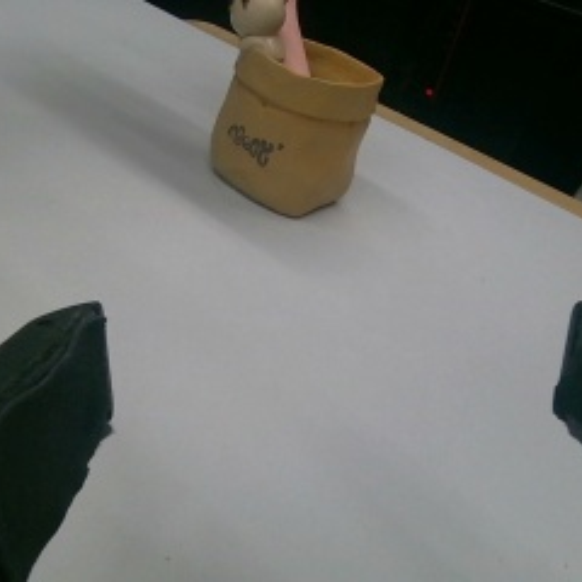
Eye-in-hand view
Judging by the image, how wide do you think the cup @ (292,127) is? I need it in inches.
approx. 3.0 inches
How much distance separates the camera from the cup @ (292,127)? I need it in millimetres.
approx. 266 millimetres
